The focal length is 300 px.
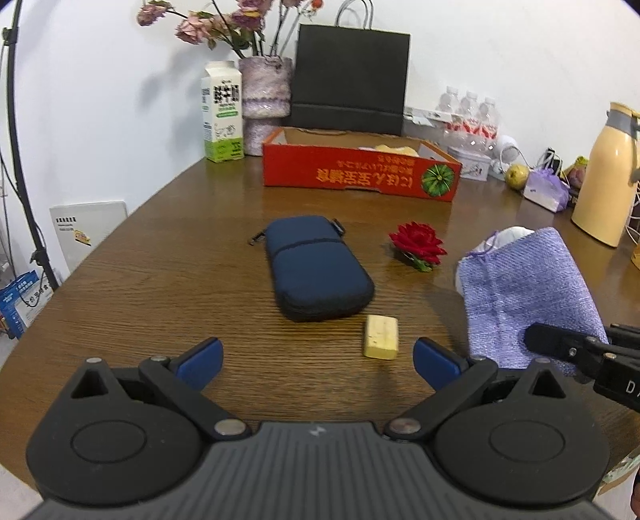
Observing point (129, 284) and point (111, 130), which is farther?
point (111, 130)

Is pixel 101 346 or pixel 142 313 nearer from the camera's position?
pixel 101 346

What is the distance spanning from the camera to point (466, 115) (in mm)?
670

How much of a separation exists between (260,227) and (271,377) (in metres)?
0.209

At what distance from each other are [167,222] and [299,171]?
21.7 centimetres

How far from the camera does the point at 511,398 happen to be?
0.208 ft

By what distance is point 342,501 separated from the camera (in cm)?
3.9

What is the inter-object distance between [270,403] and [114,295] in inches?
7.08

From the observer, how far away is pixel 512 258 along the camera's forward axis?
0.171 meters

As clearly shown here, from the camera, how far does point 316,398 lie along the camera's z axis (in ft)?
0.546

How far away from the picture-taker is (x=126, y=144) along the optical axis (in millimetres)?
720

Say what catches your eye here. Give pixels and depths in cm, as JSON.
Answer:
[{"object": "red box", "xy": [360, 172], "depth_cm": 45.1}, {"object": "red flower", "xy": [418, 245], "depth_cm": 28.2}, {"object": "yellow eraser", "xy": [381, 337], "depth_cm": 19.5}, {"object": "navy case", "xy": [316, 268], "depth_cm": 23.3}, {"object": "milk carton", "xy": [222, 116], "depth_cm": 56.2}]

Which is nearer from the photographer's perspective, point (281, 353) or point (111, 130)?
point (281, 353)

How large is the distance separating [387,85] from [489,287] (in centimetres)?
56.7

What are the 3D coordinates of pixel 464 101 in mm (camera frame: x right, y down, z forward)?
(401, -455, 660)

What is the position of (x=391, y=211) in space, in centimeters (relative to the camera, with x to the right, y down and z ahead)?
(10.5, -8.0, 41.6)

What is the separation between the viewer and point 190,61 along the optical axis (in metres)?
0.608

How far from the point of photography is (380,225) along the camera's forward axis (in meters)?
0.369
